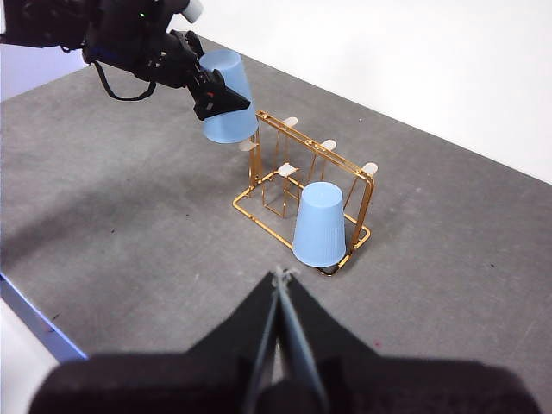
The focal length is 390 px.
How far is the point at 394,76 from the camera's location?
0.85 metres

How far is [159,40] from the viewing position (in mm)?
419

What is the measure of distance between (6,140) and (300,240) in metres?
0.64

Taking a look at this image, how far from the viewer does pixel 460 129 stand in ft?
2.74

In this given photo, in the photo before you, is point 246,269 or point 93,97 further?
point 93,97

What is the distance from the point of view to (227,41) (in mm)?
1081

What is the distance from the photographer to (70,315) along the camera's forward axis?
1.778 ft

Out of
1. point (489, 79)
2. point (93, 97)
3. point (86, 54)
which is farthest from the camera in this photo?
point (93, 97)

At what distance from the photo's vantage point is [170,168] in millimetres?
750

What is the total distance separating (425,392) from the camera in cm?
5.3

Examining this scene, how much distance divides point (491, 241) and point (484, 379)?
2.323 feet

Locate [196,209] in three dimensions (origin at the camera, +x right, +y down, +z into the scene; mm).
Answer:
(-153, 6, 688)

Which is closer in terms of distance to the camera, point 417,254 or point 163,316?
point 163,316

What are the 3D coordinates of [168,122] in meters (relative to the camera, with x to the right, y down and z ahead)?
(-0.248, -0.182, 0.846)

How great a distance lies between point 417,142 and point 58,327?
74.4 cm

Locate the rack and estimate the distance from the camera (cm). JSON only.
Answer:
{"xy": [258, 220], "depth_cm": 68.0}

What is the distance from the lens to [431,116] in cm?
85.6

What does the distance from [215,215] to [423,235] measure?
1.203 feet
